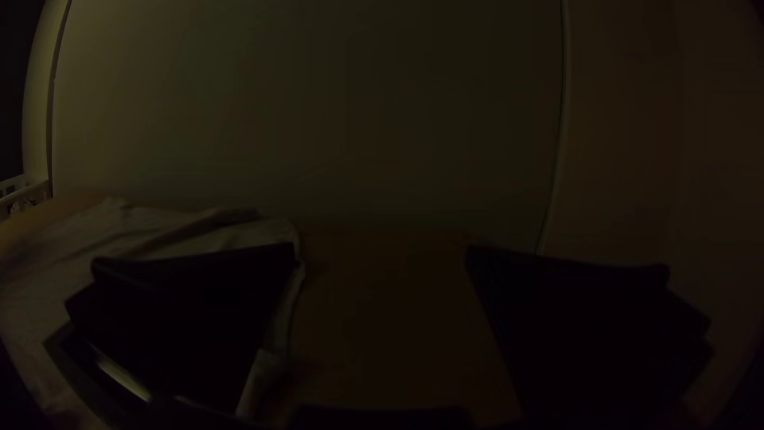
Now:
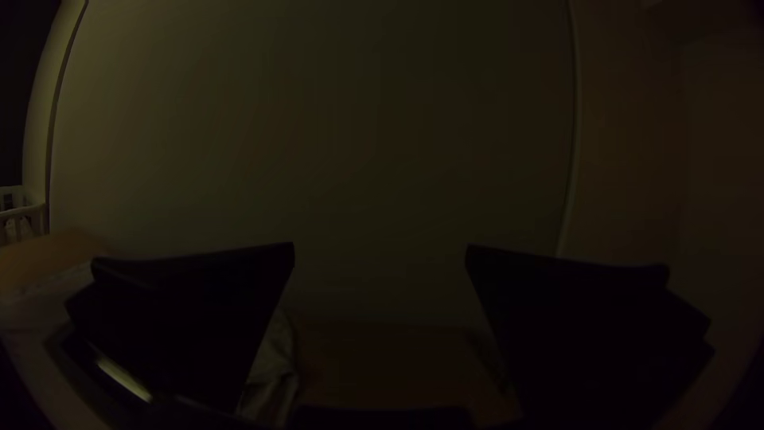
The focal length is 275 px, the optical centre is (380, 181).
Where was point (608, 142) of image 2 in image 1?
[598, 59]
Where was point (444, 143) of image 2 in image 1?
[438, 48]
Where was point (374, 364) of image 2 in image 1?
[385, 257]
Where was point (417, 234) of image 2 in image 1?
[418, 133]
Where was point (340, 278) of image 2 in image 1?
[345, 182]
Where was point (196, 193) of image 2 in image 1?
[201, 116]
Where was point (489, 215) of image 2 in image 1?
[487, 116]
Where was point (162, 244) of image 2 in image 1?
[167, 176]
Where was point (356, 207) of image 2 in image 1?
[358, 108]
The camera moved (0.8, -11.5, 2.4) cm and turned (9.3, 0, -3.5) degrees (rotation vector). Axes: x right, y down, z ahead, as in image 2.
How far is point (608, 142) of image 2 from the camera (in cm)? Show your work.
In image 1: (598, 59)
Lens distortion: too large to triangulate
Depth ~ 58.4 cm
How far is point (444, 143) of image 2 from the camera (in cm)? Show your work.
In image 1: (438, 48)
Lens distortion: too large to triangulate
Depth ~ 56.1 cm
